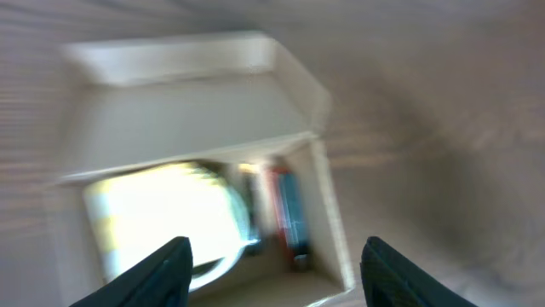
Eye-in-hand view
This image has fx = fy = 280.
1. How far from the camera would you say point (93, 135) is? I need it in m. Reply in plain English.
Point (93, 135) lies at roughly 0.217 metres from the camera.
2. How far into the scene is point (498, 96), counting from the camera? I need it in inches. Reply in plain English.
The camera is separated from point (498, 96) by 17.7 inches.
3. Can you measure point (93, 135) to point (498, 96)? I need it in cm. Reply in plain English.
Straight-line distance, point (93, 135) to point (498, 96): 56.7 centimetres.
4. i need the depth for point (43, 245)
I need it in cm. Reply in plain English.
From the lens, point (43, 245) is about 25.9 centimetres away.
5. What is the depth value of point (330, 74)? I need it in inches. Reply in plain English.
In this image, the depth of point (330, 74) is roughly 14.6 inches.
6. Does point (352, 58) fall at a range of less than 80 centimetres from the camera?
Yes.
